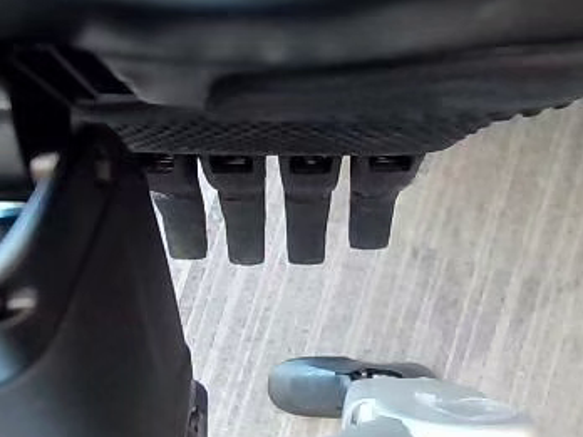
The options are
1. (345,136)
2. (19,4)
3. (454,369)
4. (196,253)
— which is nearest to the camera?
(19,4)

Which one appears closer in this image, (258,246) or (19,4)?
(19,4)

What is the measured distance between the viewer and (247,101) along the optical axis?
0.069m

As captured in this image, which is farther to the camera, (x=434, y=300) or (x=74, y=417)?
(x=434, y=300)

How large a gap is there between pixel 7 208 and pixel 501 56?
6.5 centimetres

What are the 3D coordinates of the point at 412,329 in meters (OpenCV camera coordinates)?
(0.141, 0.129, 0.591)

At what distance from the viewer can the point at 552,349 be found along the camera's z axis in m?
0.564

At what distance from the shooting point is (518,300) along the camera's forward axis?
1.892 feet

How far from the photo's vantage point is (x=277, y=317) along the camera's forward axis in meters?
0.621

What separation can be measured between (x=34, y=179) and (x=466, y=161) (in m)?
0.598

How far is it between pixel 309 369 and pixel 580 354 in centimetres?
29.7

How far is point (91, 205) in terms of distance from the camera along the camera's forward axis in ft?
0.217

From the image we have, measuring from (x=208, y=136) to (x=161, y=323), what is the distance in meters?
0.035

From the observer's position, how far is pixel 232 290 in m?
0.636

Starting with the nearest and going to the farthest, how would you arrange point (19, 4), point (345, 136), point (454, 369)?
1. point (19, 4)
2. point (345, 136)
3. point (454, 369)

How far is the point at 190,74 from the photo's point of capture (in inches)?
2.45

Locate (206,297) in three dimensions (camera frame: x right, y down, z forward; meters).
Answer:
(-0.109, 0.101, 0.641)

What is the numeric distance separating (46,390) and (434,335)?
0.573m

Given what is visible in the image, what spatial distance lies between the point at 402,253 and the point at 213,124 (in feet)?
1.770

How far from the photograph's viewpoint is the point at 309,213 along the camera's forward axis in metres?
0.156

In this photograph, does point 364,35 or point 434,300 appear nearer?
point 364,35

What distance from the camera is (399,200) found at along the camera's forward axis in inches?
24.16

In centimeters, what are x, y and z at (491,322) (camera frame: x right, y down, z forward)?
(22.6, 11.8, 57.8)
